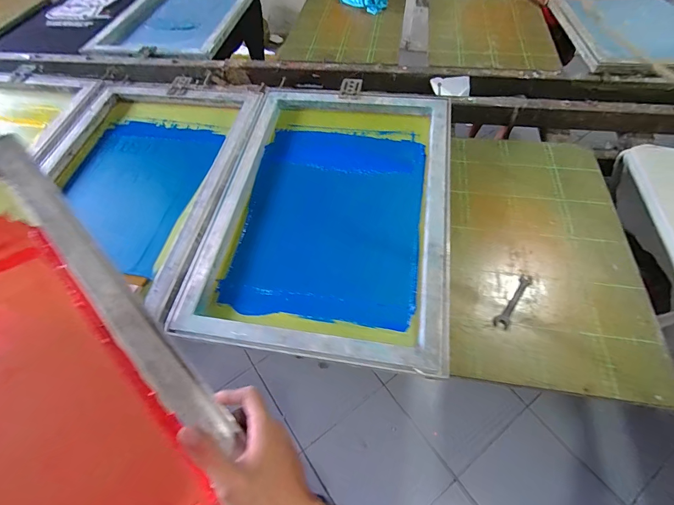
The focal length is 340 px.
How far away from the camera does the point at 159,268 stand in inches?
26.17

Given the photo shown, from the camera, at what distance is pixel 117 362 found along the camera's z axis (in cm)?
39.9

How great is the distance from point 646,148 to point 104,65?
62.31 inches

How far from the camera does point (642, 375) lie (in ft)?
1.731

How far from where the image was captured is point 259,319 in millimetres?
615

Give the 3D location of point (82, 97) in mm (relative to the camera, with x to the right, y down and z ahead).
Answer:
(-709, -431, 944)

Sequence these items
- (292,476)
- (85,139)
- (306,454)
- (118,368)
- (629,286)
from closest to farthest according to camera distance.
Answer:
(292,476), (118,368), (629,286), (85,139), (306,454)

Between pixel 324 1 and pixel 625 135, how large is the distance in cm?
113.7

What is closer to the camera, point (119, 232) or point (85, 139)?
point (119, 232)

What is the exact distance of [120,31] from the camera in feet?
4.154

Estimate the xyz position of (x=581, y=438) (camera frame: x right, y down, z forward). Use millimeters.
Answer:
(897, 684, 1243)

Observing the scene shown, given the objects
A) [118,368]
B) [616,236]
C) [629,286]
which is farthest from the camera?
[616,236]

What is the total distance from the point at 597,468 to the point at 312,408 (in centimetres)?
105.7

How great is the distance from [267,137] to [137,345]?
0.586m

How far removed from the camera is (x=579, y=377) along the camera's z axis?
0.534 m

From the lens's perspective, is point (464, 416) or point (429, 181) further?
point (464, 416)

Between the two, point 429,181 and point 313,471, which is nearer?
point 429,181

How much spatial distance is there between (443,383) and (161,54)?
159.5 centimetres

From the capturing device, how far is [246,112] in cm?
86.8

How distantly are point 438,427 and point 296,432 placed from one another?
562mm

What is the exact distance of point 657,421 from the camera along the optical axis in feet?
3.914

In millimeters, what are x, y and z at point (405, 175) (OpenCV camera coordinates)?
(154, -172, 760)

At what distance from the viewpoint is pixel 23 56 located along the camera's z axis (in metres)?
1.116
